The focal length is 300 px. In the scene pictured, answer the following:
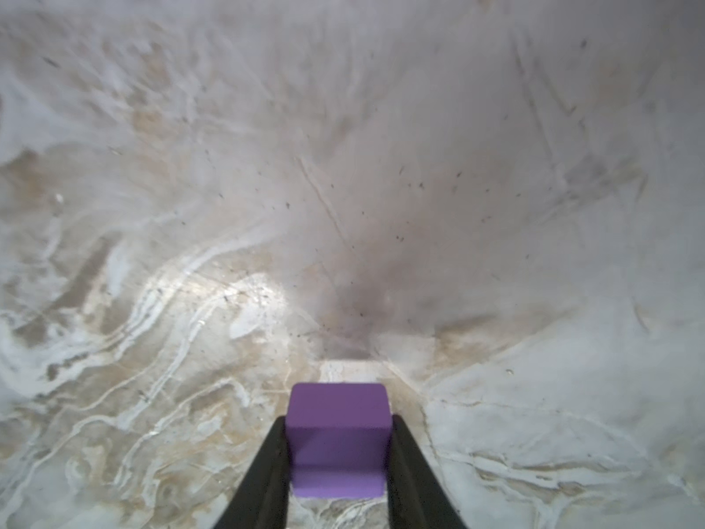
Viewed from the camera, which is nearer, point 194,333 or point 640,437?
point 194,333

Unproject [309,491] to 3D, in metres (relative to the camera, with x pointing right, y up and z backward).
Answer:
(-0.013, -0.062, -0.087)

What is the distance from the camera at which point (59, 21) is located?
3.18 inches

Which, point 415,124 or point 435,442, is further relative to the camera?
point 435,442

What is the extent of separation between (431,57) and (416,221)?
0.047 meters

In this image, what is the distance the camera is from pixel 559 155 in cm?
10.1

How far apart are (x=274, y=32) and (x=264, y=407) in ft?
0.441

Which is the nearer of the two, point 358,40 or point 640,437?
point 358,40

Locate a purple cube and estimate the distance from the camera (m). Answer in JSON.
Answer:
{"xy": [339, 426], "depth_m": 0.081}

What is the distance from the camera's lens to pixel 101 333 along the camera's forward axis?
0.117 meters

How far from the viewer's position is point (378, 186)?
102 mm

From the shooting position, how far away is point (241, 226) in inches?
4.10

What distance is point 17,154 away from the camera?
92 mm

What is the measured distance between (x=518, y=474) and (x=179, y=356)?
0.175 m

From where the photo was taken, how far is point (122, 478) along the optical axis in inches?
5.78

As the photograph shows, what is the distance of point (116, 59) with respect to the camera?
0.085 meters

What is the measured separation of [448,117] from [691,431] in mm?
186

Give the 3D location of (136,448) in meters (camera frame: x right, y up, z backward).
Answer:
(-0.105, -0.083, -0.140)
